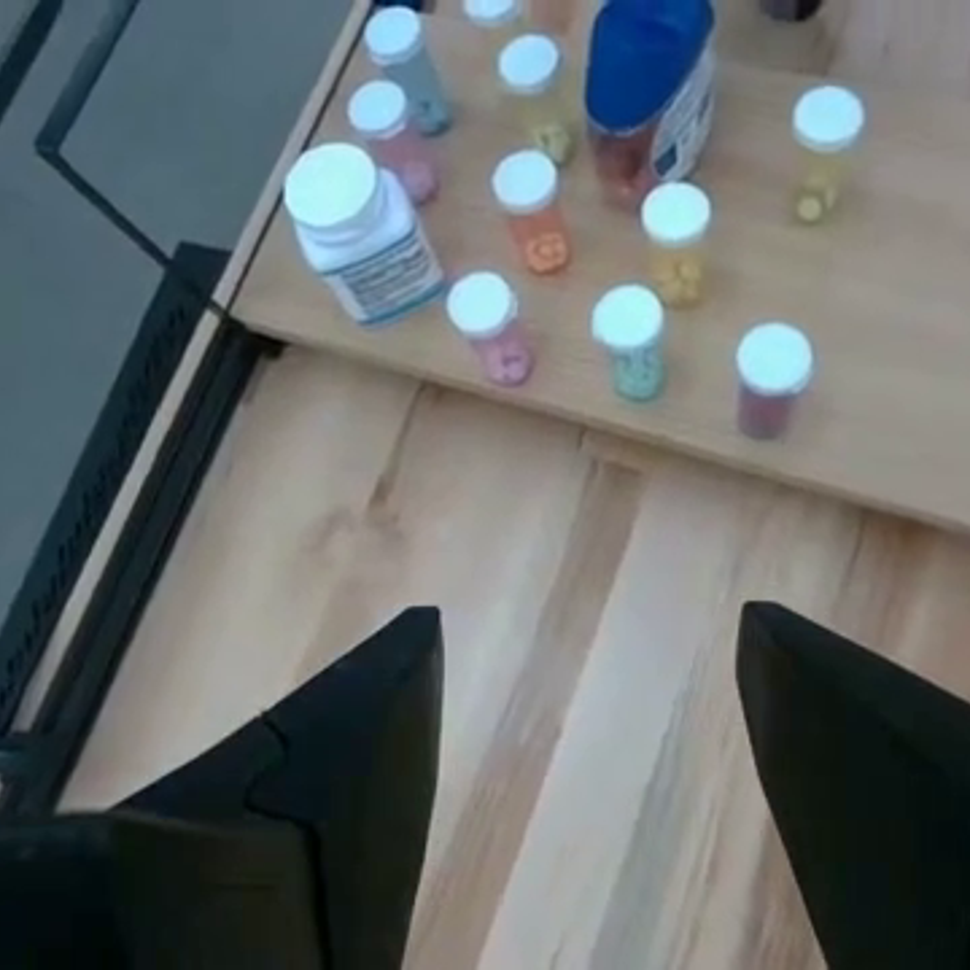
Is the white cap near [774, 354]'s pixel column index in the image lower than the bottle near [348, 206]'s? Answer: no
To correct an aim that landed on the bottle near [348, 206] when the white cap near [774, 354] was the target, which way in the image should it move, right or left? Answer: right
